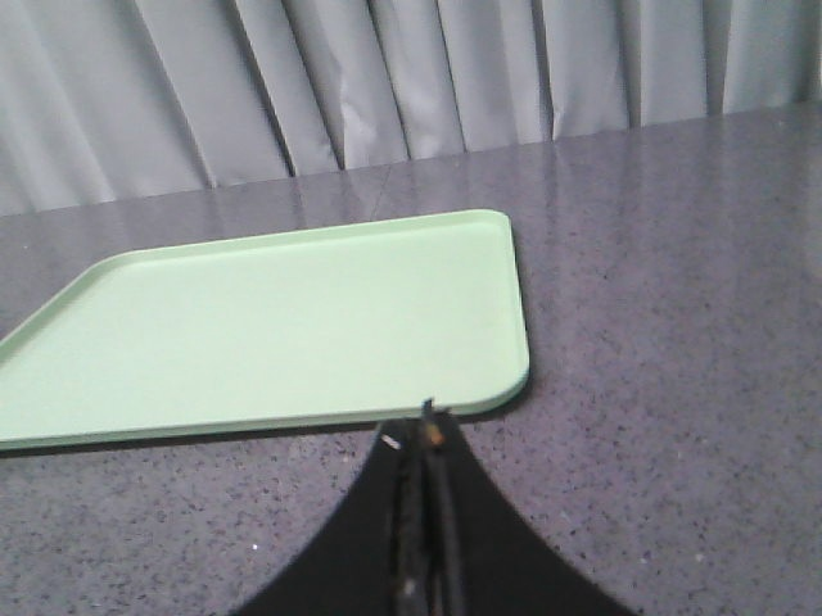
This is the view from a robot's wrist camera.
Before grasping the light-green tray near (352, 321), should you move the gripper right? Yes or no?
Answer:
no
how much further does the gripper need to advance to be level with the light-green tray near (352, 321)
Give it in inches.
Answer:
Around 12 in to go.
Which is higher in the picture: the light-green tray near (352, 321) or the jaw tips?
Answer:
In the picture, the light-green tray near (352, 321) appears higher than the jaw tips.
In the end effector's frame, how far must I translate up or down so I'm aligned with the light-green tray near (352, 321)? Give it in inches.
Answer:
Go 4 in down.
